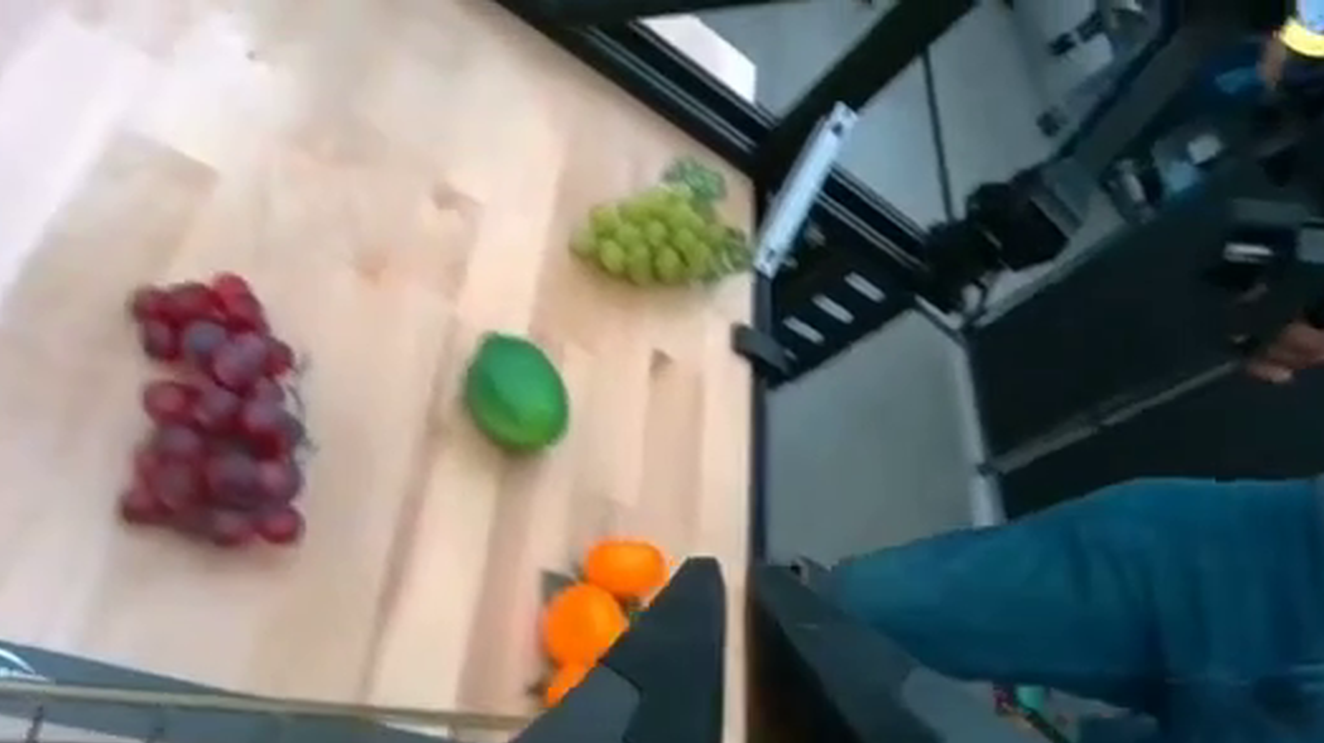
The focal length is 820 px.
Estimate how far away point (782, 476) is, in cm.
191.5
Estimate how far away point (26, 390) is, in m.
0.335
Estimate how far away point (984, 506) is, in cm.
243.4
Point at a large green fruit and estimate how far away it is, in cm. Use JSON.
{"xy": [516, 400], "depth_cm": 43.8}
